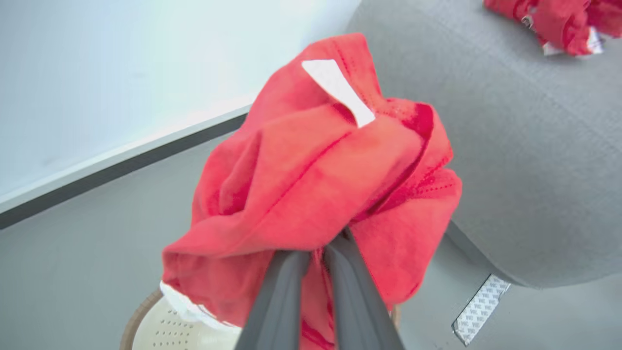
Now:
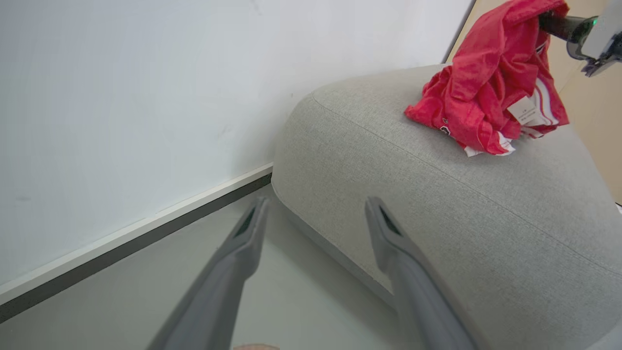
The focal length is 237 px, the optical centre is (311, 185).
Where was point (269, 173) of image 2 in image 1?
hidden
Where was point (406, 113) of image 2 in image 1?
[485, 1]
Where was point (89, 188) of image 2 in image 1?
[181, 73]
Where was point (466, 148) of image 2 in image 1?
[545, 45]
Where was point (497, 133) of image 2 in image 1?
[589, 28]
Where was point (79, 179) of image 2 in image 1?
[174, 64]
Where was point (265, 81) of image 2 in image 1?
out of view
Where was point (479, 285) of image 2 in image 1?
[518, 190]
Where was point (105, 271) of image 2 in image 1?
[194, 148]
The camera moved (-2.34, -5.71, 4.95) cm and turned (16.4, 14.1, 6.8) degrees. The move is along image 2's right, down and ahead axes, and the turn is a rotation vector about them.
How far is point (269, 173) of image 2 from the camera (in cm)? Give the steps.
Same point in image 1: hidden, so can't triangulate
Depth by eye ≈ 68.3 cm
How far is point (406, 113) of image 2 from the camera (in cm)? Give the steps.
Same point in image 1: (485, 1)
Lens distortion: too large to triangulate
Depth by eye ≈ 35.7 cm
